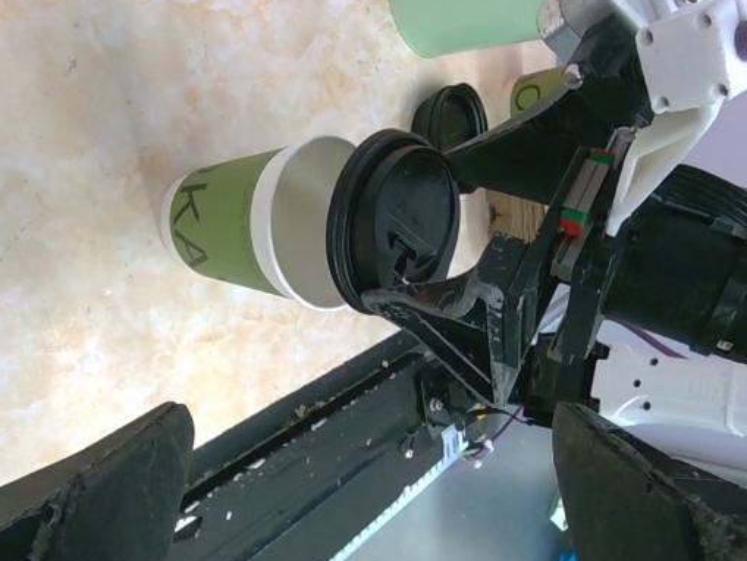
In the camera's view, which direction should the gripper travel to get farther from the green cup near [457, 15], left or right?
left
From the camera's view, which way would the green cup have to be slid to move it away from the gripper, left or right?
right
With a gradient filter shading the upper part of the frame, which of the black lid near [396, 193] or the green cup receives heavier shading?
the green cup
